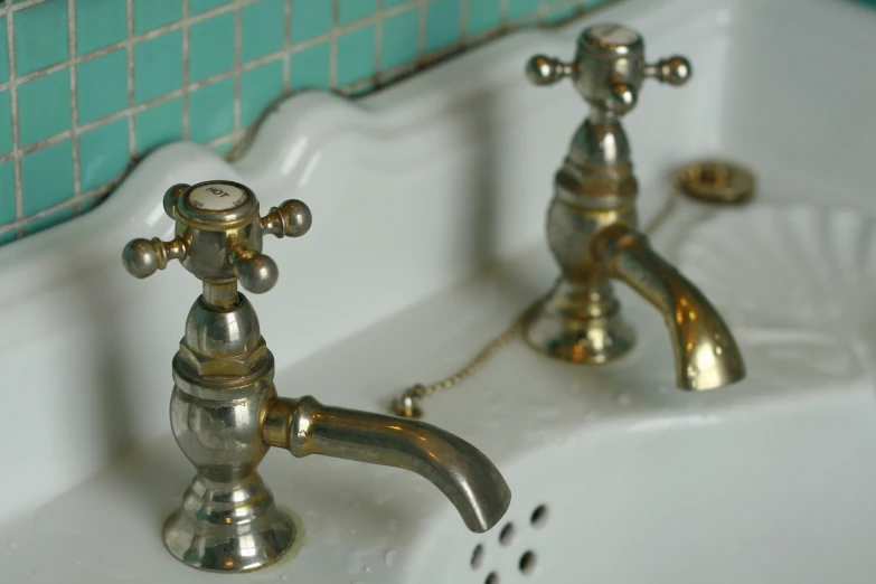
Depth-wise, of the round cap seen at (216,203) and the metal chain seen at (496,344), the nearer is the round cap.
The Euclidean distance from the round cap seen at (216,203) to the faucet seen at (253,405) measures 8 cm.
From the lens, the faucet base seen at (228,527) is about 77 cm away.
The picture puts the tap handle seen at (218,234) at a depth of 72 cm.
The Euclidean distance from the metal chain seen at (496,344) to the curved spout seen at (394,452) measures 17 cm.
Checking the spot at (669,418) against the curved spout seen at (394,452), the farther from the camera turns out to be the spot at (669,418).
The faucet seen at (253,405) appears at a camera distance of 75 cm.
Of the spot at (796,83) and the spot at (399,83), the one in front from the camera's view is the spot at (399,83).
